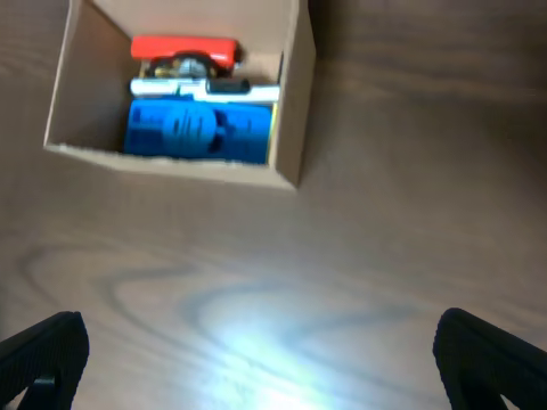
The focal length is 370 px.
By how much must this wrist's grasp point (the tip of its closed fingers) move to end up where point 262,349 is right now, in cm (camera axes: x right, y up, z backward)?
(-0.6, -9.4, -23.5)

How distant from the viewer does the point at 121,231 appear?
14.65 inches

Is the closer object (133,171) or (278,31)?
(278,31)

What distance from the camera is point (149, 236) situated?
365 millimetres

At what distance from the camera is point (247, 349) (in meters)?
0.333

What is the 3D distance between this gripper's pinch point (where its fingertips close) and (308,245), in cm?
23.9

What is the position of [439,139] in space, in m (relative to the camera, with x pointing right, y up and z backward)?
(0.140, 0.055, -0.317)

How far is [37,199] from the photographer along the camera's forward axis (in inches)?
15.70

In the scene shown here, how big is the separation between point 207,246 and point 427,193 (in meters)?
0.201

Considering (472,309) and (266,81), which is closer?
(472,309)

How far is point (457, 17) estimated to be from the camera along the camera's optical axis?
324 millimetres

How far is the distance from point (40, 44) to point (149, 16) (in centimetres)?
19.4

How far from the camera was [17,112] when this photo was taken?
41.7 centimetres

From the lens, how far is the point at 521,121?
0.305 m

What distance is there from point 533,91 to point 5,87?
0.549 meters

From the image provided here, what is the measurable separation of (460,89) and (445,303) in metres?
0.179

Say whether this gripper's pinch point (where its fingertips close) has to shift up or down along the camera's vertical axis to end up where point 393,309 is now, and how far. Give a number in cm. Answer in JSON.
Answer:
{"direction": "down", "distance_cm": 5.2}

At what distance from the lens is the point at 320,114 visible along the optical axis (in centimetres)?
34.1

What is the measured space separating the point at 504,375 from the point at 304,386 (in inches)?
10.93

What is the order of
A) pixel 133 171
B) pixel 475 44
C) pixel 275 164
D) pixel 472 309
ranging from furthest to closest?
1. pixel 133 171
2. pixel 475 44
3. pixel 472 309
4. pixel 275 164

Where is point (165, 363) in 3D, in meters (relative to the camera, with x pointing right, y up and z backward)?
(-0.103, -0.151, -0.347)

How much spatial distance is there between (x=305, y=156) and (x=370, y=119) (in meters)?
0.066

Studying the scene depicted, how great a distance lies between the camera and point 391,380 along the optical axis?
1.002ft

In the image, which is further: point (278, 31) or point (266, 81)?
point (266, 81)

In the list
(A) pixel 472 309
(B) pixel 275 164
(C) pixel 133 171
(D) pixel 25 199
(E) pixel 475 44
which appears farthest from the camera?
(D) pixel 25 199

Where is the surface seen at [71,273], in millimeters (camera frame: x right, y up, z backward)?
(-214, -73, -380)

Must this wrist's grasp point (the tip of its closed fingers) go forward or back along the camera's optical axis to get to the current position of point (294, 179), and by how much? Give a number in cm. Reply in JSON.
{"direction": "forward", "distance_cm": 22.7}
